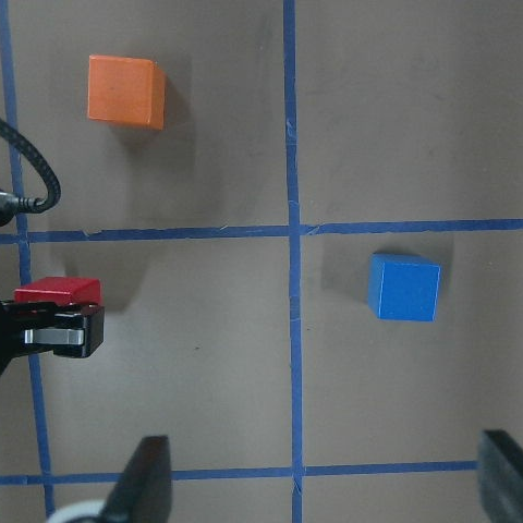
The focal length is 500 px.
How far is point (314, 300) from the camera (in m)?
0.472
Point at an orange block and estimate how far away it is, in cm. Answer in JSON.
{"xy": [124, 86], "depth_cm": 39.0}
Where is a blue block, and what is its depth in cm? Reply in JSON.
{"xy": [403, 283], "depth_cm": 42.4}
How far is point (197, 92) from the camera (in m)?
0.440
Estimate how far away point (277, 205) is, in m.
0.457
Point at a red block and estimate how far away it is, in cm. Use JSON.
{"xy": [64, 291], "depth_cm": 39.9}
